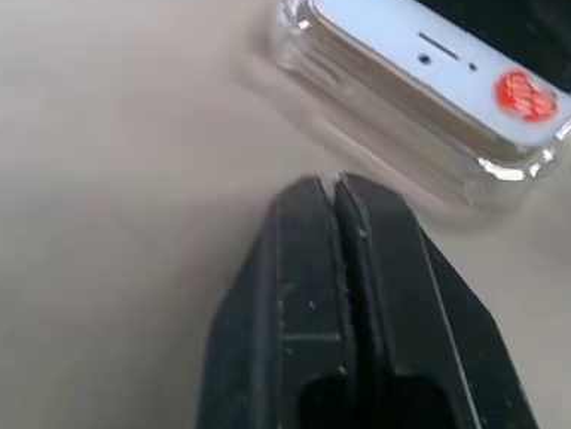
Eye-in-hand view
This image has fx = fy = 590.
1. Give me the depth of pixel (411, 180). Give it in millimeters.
109 millimeters
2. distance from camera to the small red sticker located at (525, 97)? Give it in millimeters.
104 millimeters
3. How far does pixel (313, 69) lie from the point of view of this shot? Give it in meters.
0.116 meters
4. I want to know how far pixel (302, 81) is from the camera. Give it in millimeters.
117 millimeters
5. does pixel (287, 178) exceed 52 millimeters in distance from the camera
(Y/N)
Y
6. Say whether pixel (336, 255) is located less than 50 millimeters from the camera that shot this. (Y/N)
N
